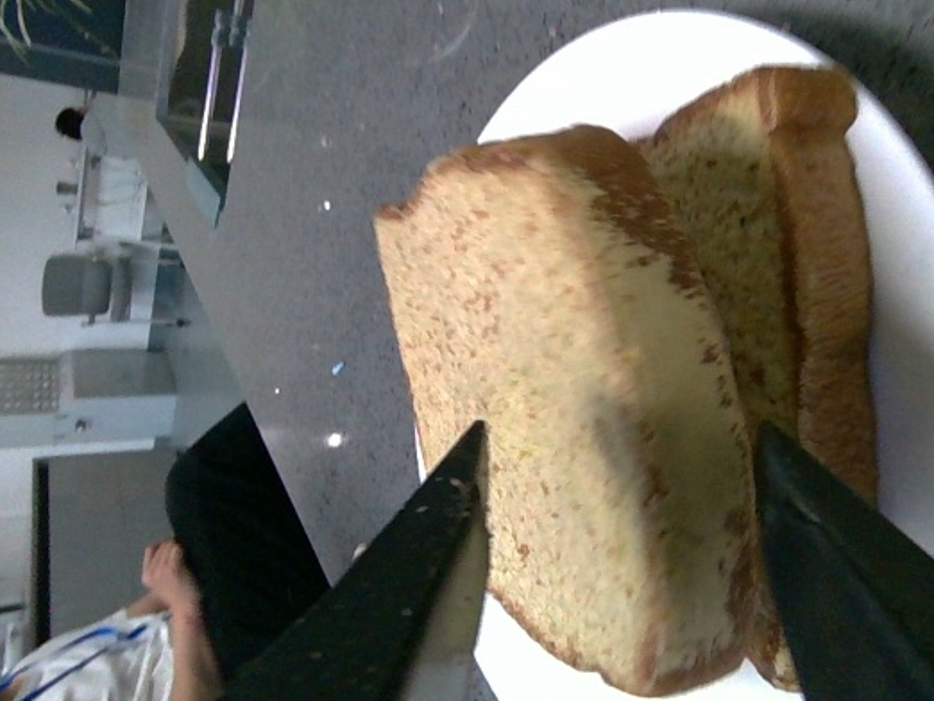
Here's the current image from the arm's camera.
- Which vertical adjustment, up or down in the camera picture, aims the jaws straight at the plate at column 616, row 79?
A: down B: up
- B: up
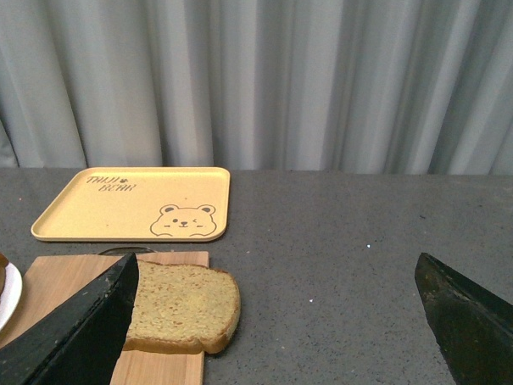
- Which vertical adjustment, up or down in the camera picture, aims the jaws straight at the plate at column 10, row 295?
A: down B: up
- A: down
